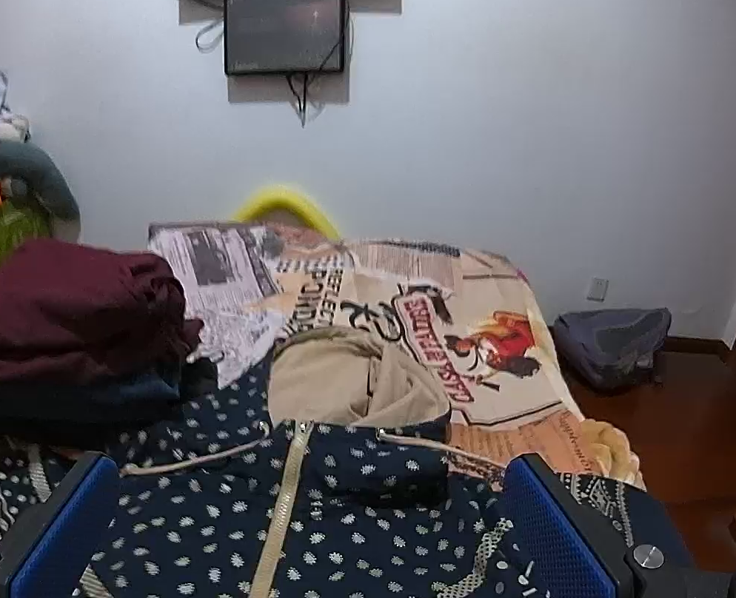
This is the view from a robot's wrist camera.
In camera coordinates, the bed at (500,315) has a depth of 31.0 in.
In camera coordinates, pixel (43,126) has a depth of 55.3 in.
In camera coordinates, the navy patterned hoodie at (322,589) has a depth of 11.3 in.
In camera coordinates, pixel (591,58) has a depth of 51.8 in.
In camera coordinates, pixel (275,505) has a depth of 14.1 in.
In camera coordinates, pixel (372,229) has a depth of 63.6 in.
